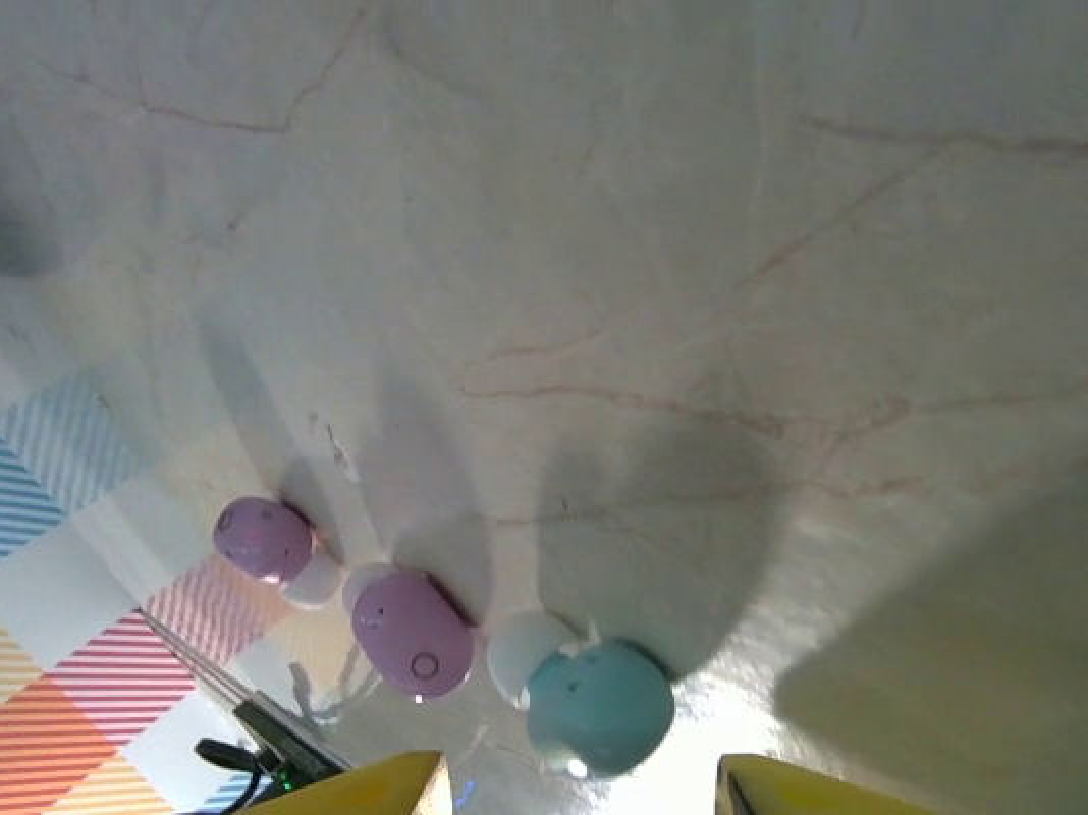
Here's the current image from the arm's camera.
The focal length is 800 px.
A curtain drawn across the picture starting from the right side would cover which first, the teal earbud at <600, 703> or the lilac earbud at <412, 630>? The teal earbud
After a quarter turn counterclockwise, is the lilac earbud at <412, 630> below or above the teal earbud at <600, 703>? Below
